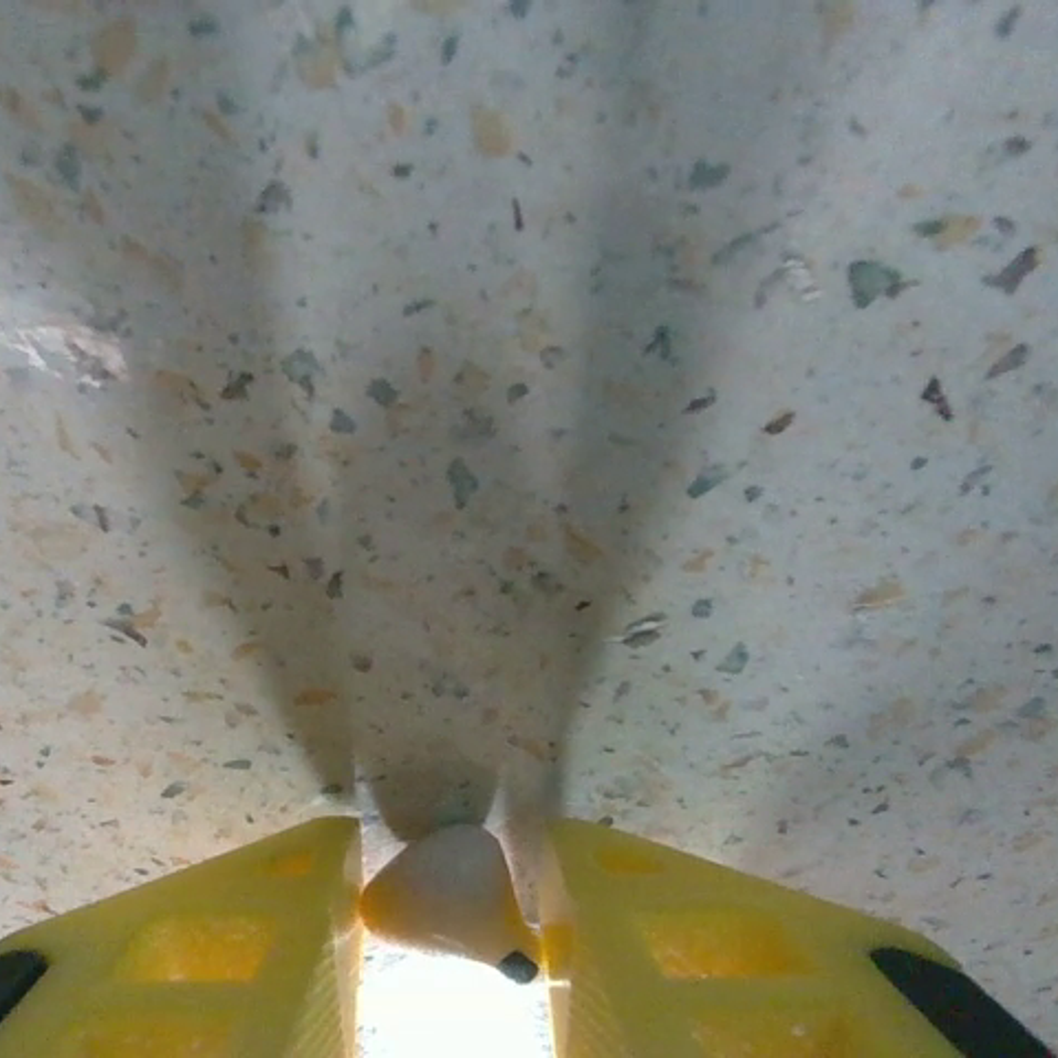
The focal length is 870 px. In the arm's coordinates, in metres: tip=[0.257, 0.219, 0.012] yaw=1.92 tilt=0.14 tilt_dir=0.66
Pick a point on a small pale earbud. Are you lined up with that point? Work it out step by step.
Small pale earbud: pixel (439, 887)
Where the gripper would land: (450, 858)
Gap right in the image ≈ -0.001 m
Gap up in the image ≈ 0.007 m (measured parallel to the ground, though from here the point appears below the landing spot)
Image right, in the arm's axes = (cos(yaw), sin(yaw)) = (cos(1.92), sin(1.92)) = (-0.342, 0.940)
Image up, in the arm's axes = (-sin(yaw), cos(yaw)) = (-0.940, -0.342)
Move = gap right * image right + gap up * image up = -0.001 * (-0.342, 0.940) + 0.007 * (-0.940, -0.342) = (-0.006, -0.003) m
Target = tip + move = (0.257, 0.219) + (-0.006, -0.003) = (0.251, 0.216) m
Distance to move = sqrt((-0.006)^2 + (-0.003)^2) = 0.007 m
Lined up (within 0.02 m)? 0.007 < 0.02, so yes
